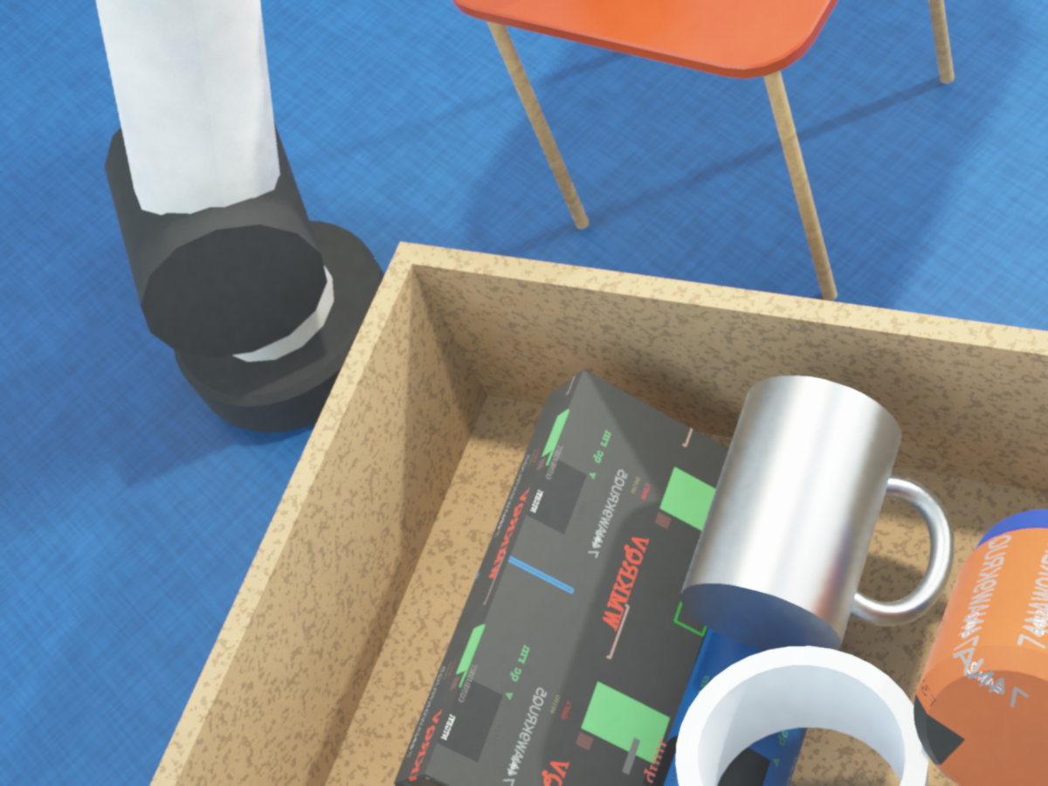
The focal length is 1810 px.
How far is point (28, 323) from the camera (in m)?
1.059
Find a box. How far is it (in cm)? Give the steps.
Pixel: (576, 605)
Endpoints: (478, 573), (695, 659)
Span in the image = √((695 − 478)² + (659 − 573)²) = 233 px
True span ≈ 10.2 cm
Depth = focal length × true span / span in the image = 1810 × 10.2 / 233 = 79.2 cm
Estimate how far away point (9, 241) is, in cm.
110.0
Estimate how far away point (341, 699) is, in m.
0.842
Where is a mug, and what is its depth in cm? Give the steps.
Pixel: (806, 520)
Endpoints: (794, 646), (875, 403)
Span in the image = √((875 − 794)² + (646 − 403)²) = 256 px
True span ≈ 10.3 cm
Depth = focal length × true span / span in the image = 1810 × 10.3 / 256 = 72.8 cm
